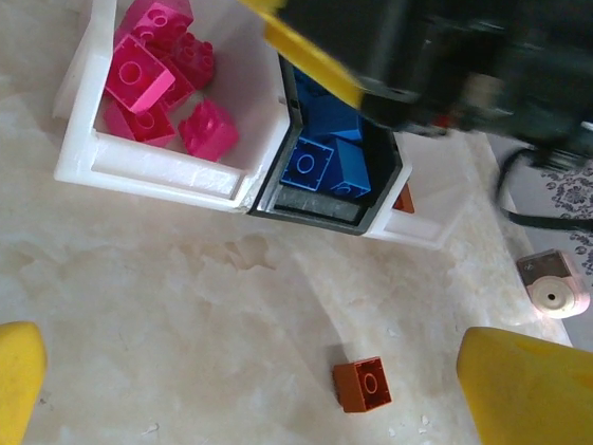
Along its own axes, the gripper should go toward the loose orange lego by 3.0 inches to the right and 6.8 inches down.
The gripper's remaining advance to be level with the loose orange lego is 5.2 inches.
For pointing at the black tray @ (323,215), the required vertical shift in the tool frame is down.
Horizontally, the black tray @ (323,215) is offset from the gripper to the right.
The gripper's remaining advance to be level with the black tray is 8.2 inches.
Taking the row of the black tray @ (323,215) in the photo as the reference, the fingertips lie below it.
